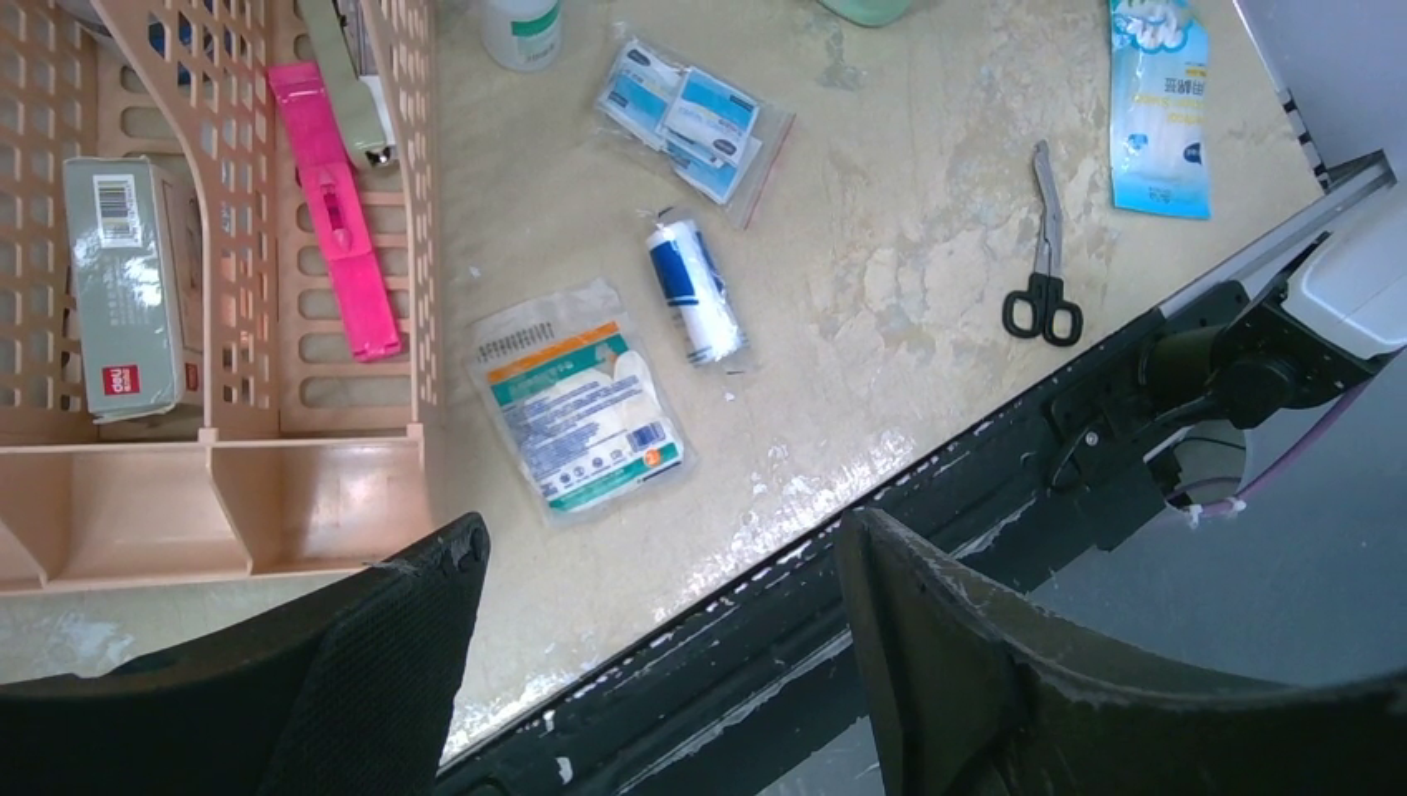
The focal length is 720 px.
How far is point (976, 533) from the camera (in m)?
0.465
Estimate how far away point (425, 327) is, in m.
0.350
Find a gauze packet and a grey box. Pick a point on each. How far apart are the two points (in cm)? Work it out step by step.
Gauze packet: at (573, 398), depth ≈ 40.5 cm
Grey box: at (125, 282), depth ≈ 30.8 cm
Offset across the image ≈ 18.4 cm
Depth offset = 40.5 − 30.8 = 9.7 cm
Total distance = √(offset across the image² + depth offset²) = √(18.4² + 9.7²) = 20.8 cm
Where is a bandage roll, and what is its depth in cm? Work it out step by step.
Location: (694, 291)
Edge pixels: (665, 224), (723, 356)
Size in pixels = √((723 − 665)² + (356 − 224)²) = 144 px
Actual size ≈ 8.2 cm
Distance from the camera = focal length × actual size / size in pixels = 720 × 8.2 / 144 = 41.0 cm
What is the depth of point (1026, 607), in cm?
9.4
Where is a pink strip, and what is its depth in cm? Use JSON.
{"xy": [340, 216], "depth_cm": 37.0}
